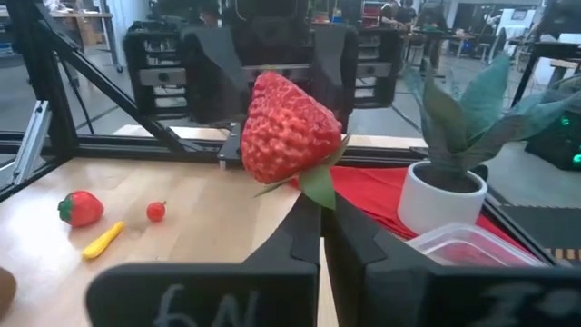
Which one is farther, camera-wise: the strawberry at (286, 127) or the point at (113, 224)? point at (113, 224)
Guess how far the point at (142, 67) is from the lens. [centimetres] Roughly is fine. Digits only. 19
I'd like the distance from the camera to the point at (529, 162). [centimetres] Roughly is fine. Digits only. 268
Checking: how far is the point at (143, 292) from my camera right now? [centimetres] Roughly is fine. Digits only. 3
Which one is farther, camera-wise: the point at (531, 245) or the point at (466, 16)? point at (466, 16)
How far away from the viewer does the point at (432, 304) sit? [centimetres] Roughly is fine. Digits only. 4
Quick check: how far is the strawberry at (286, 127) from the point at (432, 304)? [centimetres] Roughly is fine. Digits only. 6
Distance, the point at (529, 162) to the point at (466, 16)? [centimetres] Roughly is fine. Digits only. 286
